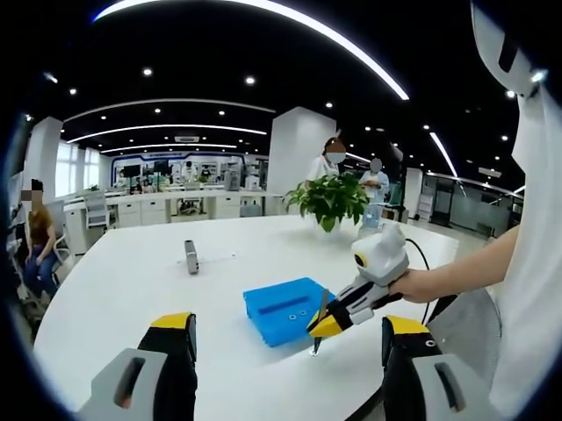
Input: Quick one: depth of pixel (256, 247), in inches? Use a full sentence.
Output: Along the camera's viewing axis, pixel (256, 247) is 28.4 in out.
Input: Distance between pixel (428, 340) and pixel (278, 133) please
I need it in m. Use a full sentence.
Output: The direct distance between pixel (428, 340) and pixel (278, 133) works out to 3.853 m.
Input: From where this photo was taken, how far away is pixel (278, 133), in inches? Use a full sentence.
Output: Relative to the camera, pixel (278, 133) sits at a depth of 132.9 in.
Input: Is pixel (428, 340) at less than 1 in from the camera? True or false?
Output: false
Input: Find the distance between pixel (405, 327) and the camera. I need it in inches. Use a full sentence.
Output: Looking through the camera, pixel (405, 327) is about 3.2 in away.
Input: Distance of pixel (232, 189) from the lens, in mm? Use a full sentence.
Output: From where the picture was taken, pixel (232, 189) is about 3218 mm away.
